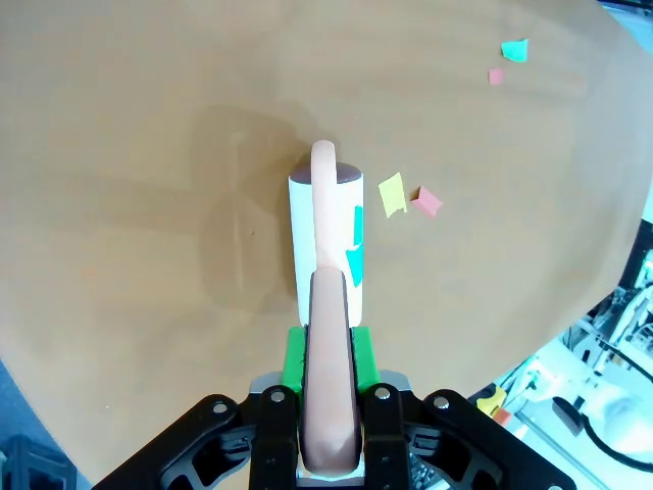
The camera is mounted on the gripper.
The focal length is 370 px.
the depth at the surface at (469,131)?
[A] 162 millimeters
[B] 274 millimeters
B
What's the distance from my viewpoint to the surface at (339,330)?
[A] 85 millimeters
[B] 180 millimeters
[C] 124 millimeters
C
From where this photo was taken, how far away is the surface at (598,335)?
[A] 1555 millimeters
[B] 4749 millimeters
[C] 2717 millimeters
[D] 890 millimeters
A
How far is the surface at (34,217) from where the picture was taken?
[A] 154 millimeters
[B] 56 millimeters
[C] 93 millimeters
A
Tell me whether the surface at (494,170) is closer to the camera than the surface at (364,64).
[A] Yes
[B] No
B
